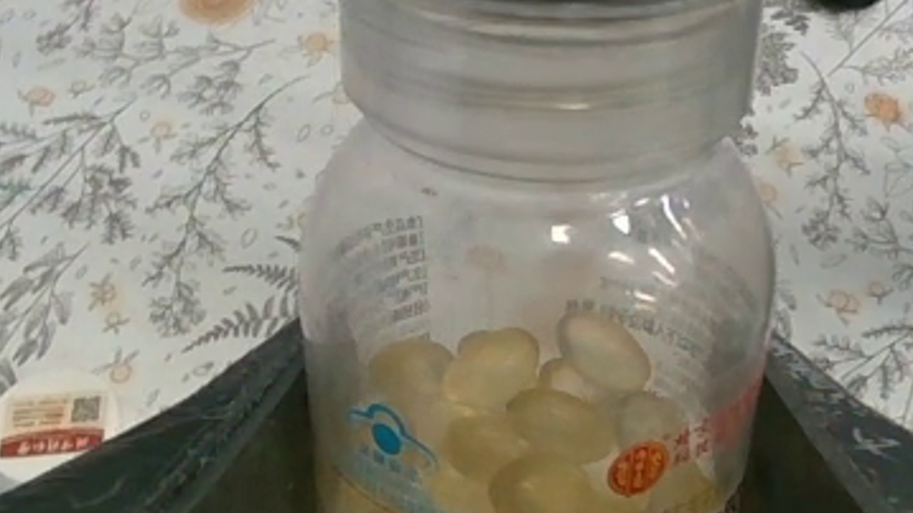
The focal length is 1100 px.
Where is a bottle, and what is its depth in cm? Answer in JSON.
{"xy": [535, 239], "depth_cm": 9.4}
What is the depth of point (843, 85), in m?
0.585
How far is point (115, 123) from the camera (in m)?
0.540
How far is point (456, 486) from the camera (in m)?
0.103
